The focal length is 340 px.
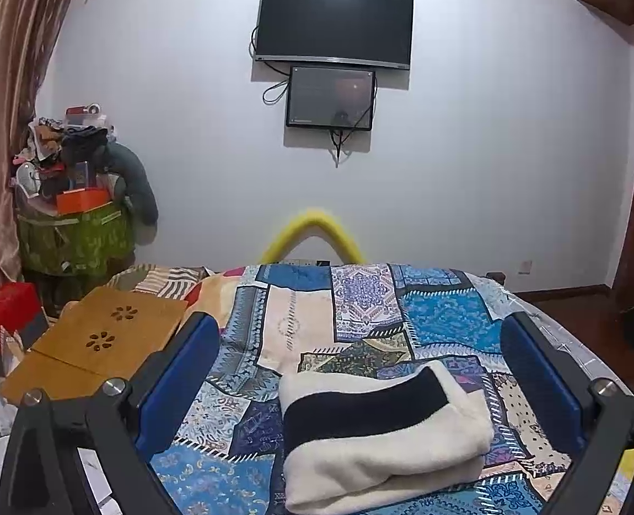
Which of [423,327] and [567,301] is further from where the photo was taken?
[567,301]

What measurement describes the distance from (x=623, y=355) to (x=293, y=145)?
205.7 cm

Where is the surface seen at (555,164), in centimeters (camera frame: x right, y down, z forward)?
(137.2, -51.0, 155.5)

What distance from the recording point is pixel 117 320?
0.76 metres

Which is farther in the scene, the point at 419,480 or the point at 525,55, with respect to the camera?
the point at 525,55

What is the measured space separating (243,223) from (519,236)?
1.54 metres

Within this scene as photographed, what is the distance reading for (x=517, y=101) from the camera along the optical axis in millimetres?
1438

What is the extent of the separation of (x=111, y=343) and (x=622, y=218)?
9.157 ft

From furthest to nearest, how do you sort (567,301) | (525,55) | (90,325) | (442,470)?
(567,301)
(525,55)
(90,325)
(442,470)

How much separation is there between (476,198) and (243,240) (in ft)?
4.07

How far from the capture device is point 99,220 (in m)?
1.33

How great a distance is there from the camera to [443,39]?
4.401ft

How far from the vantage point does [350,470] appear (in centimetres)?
28.7

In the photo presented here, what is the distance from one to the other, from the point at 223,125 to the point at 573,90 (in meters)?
2.00

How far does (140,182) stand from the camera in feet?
4.88

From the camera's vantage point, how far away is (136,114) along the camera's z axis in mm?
1485

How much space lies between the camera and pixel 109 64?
1385 millimetres

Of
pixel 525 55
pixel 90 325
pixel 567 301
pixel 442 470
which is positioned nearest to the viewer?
pixel 442 470

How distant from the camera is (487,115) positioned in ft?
4.84

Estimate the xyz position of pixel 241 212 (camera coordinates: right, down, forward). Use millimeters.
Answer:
(-379, -219, 1661)

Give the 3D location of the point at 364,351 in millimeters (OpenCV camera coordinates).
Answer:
(95, 197, 682)

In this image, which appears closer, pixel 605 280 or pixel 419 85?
pixel 419 85

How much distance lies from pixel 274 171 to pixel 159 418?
159.0 cm
